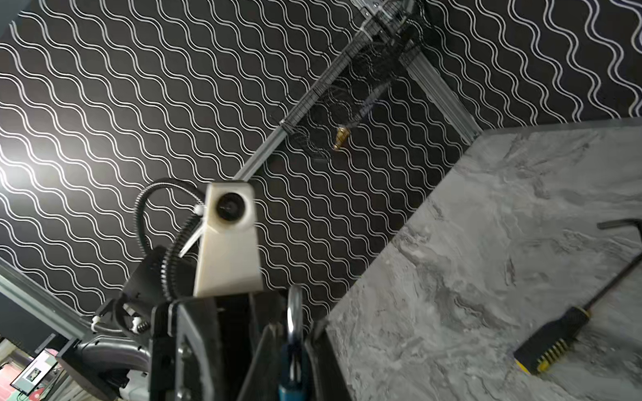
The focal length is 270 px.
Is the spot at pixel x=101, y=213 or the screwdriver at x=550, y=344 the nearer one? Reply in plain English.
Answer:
It looks like the screwdriver at x=550, y=344 is nearer.
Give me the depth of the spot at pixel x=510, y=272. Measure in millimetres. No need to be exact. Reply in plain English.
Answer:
Depth: 462 millimetres.
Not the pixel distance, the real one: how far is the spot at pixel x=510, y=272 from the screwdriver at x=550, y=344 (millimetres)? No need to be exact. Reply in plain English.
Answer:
~128 millimetres
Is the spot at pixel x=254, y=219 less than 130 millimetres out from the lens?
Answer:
No.
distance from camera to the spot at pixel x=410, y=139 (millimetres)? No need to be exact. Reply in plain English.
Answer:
787 millimetres.
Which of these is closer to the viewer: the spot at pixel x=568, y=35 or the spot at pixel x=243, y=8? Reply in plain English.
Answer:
Pretty sure it's the spot at pixel x=568, y=35.
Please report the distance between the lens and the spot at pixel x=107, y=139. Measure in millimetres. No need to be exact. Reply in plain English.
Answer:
The camera is 569 millimetres from the spot at pixel x=107, y=139.
